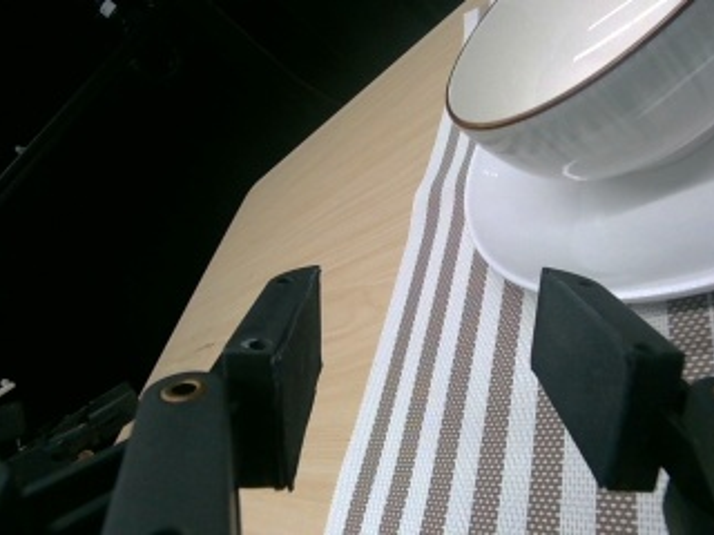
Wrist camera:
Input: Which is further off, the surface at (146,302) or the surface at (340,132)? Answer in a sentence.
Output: The more distant is the surface at (146,302).
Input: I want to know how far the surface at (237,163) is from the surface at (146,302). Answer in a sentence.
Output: They're about 0.51 metres apart.
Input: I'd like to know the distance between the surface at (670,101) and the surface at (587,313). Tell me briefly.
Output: ~0.09 metres
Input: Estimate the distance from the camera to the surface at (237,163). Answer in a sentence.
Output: That's 1.50 metres.
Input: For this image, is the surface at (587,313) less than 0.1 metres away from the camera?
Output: Yes
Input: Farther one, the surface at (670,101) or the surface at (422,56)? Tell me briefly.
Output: The surface at (422,56), by depth.
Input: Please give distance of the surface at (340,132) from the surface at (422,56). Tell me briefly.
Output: 0.13 metres
